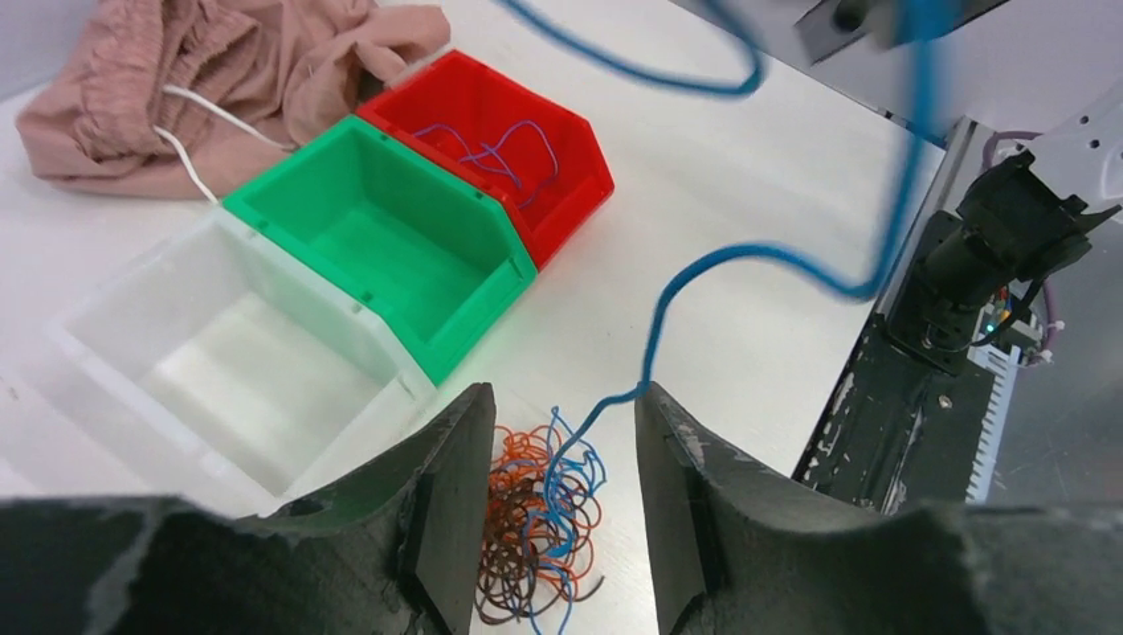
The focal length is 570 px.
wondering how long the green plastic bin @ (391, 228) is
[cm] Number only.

18.3

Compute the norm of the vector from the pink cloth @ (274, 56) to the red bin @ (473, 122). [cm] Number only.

18.1

